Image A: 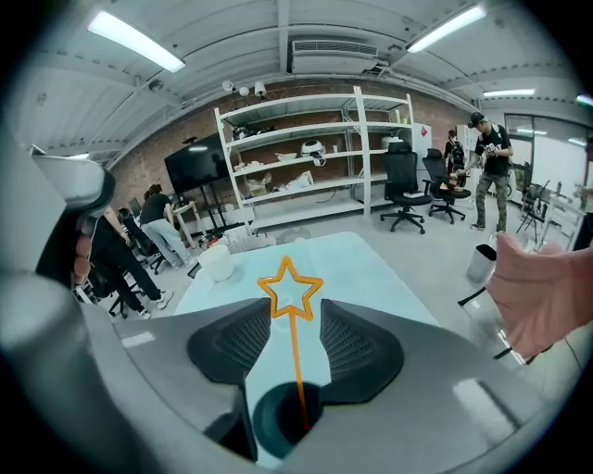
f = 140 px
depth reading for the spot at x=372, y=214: 2.14 metres
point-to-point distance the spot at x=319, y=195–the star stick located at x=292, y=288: 2.42 metres
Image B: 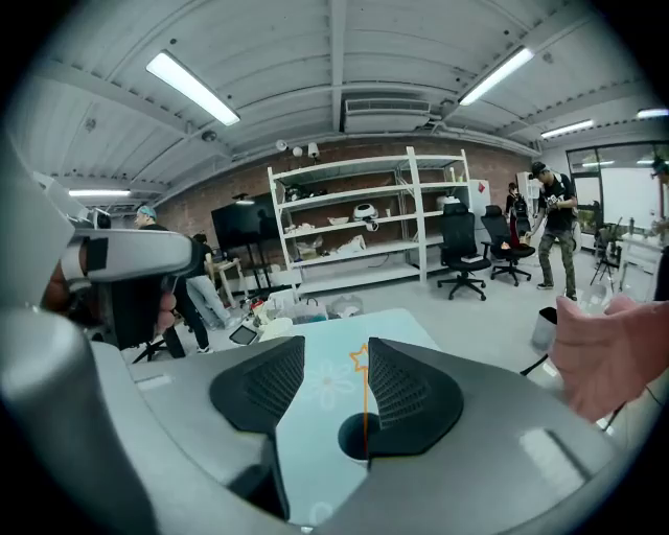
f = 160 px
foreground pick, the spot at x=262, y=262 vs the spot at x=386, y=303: the spot at x=386, y=303
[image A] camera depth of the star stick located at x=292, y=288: 0.35 metres
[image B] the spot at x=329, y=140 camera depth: 2.27 metres
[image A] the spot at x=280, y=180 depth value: 2.41 metres
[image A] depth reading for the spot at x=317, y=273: 0.38 metres
